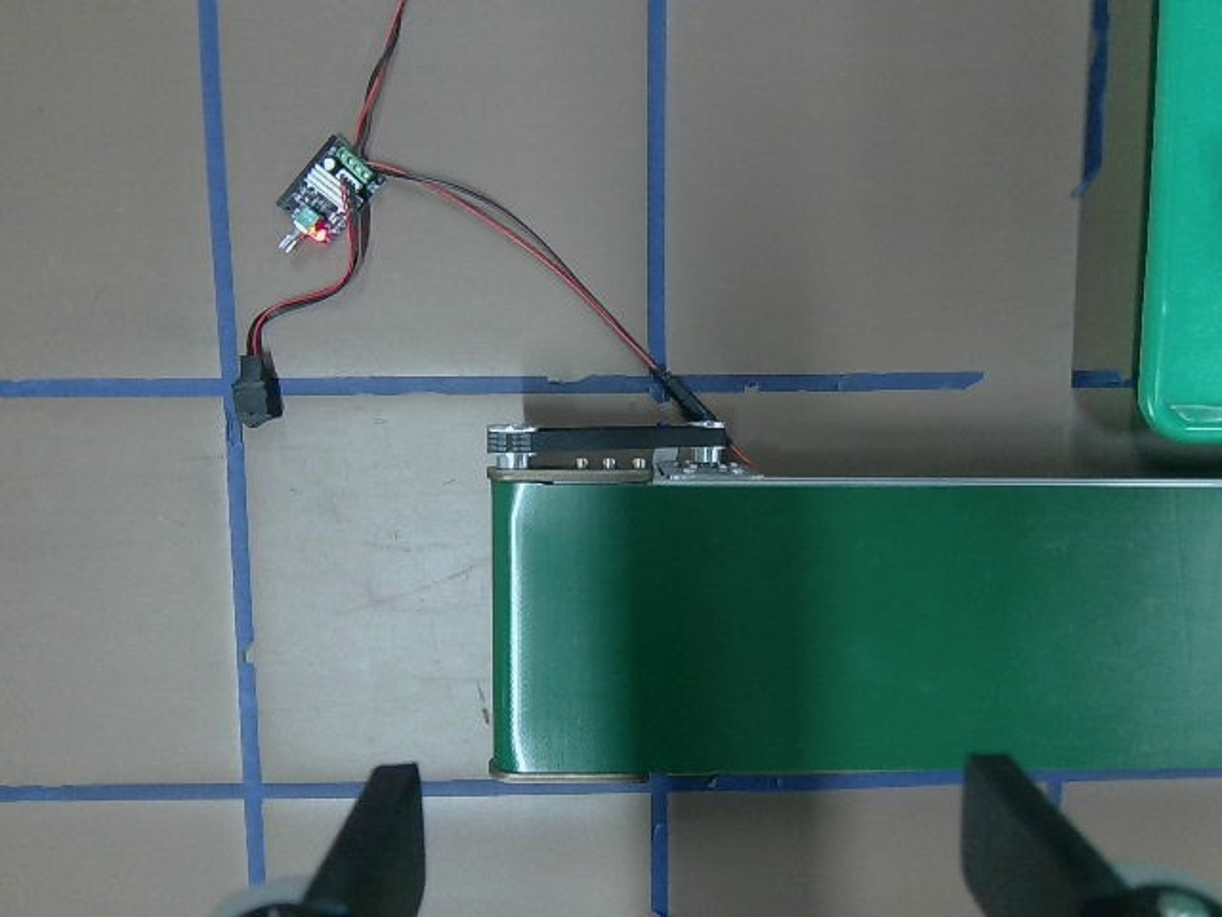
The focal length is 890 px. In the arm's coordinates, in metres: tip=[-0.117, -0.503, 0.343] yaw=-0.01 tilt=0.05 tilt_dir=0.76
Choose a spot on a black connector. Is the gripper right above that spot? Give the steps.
Black connector: at (256, 390)
Spot straight below the gripper: (626, 536)
Error right in the image ≈ -0.197 m
Error up in the image ≈ 0.075 m
Image right, in the arm's axes = (cos(yaw), sin(yaw)) = (cos(-0.01), sin(-0.01)) = (1.000, -0.010)
Image up, in the arm's axes = (-sin(yaw), cos(yaw)) = (0.010, 1.000)
Move = error right · image right + error up · image up = -0.197 · (1.000, -0.010) + 0.075 · (0.010, 1.000) = (-0.196, 0.077) m
New position = tip + move = (-0.117, -0.503) + (-0.196, 0.077) = (-0.313, -0.426) m
Length of the move = √((-0.196)² + 0.077²) = 0.211 m
Lined up (within 0.02 m)? 0.211 ≥ 0.02, so no
